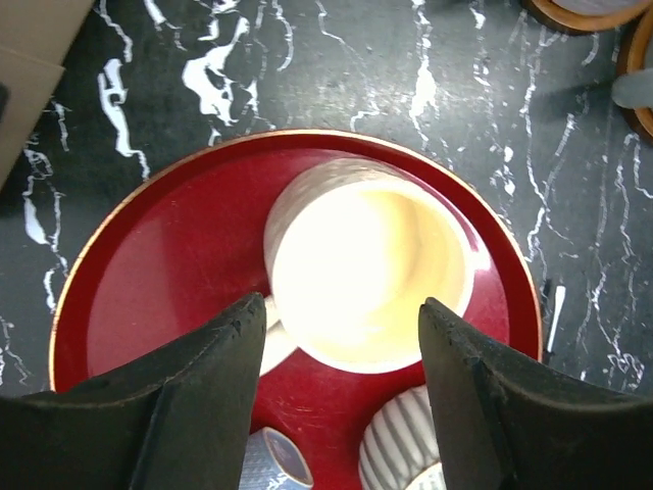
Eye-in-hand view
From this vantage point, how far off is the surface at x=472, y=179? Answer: Approximately 0.280 metres
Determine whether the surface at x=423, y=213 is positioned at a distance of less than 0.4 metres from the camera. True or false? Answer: True
